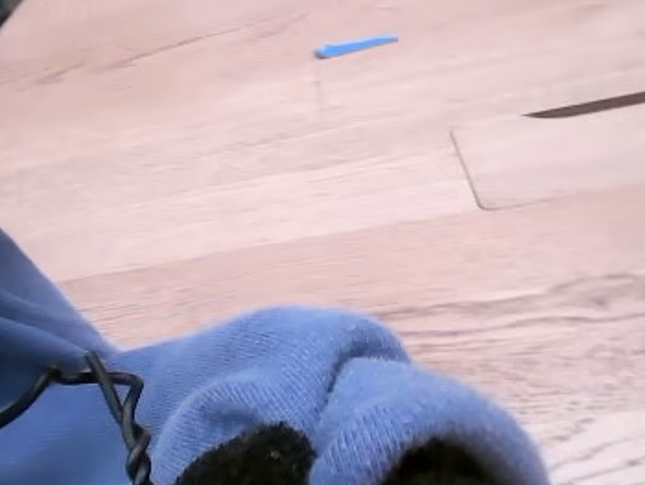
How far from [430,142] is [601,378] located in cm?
18.5

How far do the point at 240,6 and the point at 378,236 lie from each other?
394 mm

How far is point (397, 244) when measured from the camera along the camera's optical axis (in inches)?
13.26

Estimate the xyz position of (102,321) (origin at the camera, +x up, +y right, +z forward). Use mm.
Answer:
(-43, -119, 334)

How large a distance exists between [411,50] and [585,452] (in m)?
0.34

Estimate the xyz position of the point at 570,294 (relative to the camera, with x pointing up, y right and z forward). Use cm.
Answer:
(-2.3, 11.2, 29.2)

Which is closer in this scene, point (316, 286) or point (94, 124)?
point (316, 286)

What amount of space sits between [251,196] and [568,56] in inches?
9.35

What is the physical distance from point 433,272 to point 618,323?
0.08 m

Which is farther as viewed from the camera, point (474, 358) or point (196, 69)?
point (196, 69)

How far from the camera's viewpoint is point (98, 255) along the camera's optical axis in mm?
377

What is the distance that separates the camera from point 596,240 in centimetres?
31.2

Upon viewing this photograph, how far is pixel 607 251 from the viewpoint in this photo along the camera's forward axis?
12.02 inches

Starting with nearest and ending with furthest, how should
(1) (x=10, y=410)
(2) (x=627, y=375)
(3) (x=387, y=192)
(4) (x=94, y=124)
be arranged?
(1) (x=10, y=410) → (2) (x=627, y=375) → (3) (x=387, y=192) → (4) (x=94, y=124)

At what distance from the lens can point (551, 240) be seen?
31.8 centimetres

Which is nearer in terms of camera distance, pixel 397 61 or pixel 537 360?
pixel 537 360

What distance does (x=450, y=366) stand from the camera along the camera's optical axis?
0.906 feet

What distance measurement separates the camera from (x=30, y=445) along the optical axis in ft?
0.59

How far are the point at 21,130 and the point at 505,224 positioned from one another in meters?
0.42

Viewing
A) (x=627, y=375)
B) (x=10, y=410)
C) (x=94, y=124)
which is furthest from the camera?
(x=94, y=124)

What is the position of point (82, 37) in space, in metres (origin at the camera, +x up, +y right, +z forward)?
(0.223, -0.263, 0.662)

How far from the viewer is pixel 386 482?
0.298 ft

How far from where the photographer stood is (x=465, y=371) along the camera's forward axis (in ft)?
0.90
